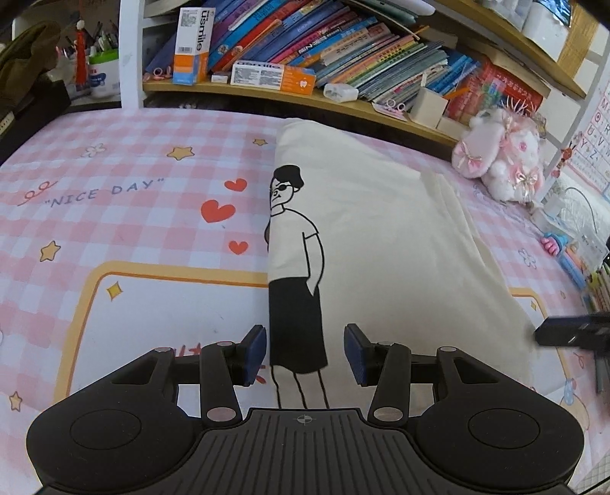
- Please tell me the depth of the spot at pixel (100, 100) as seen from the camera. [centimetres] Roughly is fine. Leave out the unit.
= 40
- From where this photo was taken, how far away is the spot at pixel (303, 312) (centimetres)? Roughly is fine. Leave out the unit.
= 20
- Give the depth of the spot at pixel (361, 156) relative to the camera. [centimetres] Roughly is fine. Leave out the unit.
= 32
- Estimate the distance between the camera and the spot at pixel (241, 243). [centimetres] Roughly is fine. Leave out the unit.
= 24
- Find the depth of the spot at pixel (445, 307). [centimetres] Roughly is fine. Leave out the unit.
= 23
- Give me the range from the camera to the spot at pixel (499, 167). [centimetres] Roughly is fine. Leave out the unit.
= 40
